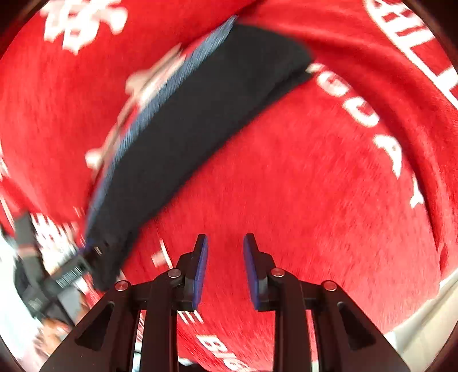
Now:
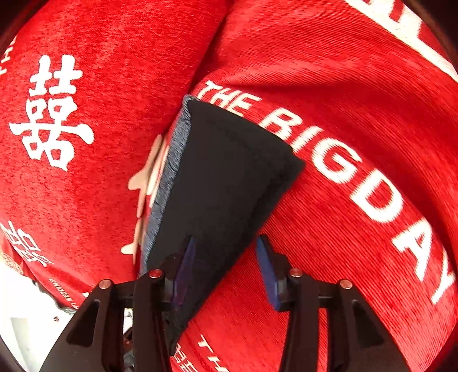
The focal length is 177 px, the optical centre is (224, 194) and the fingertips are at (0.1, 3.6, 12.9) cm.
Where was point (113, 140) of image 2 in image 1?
[139, 33]
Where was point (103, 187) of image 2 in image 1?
[102, 77]
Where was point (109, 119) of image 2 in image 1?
[148, 13]
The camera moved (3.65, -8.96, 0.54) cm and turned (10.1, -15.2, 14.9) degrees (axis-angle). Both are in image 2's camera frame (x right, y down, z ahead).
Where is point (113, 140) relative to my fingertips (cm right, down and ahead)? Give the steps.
Same point in image 1: (139, 33)
Lens distortion: too large to triangulate
Estimated depth ≈ 21.4 cm
Right of the camera ≈ -16.3 cm
Down from the camera ≈ -7.9 cm
Offset = (right, down, depth) - fingertips = (-16.3, -7.9, 21.4) - (0.1, 3.6, 12.9) = (-16.4, -11.5, 8.5) cm
If I closed now, would that point be between the fingertips? no
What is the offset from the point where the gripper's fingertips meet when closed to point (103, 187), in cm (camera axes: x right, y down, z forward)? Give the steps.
Same point in image 1: (102, 77)
Lens distortion: too large to triangulate
Estimated depth ≈ 25.7 cm
Right of the camera ≈ -21.3 cm
Down from the camera ≈ -1.3 cm
Offset = (right, down, depth) - fingertips = (-21.3, -1.3, 25.7) - (0.1, 3.6, 12.9) = (-21.4, -4.9, 12.8) cm
If I closed now, would that point be between the fingertips? no
